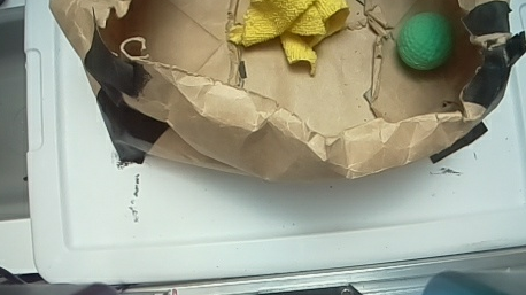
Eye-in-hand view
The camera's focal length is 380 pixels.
Prompt: A box must be placed so both the white lid and the green ball are to its right in the image. Which one should it sit just beside, the green ball or the white lid?
A: the white lid
B: the green ball
Response: A

Prompt: Drawing a vertical line through the white lid, how many of the green ball and the white lid lie strictly to its right in the picture: one or none?
A: one
B: none
Response: A

Prompt: If the items were listed from top to bottom as they appear in the image, would the white lid come after the green ball?
A: yes
B: no
Response: A

Prompt: Suppose the image is a map with north at the bottom. Is the white lid north of the green ball?
A: yes
B: no
Response: A

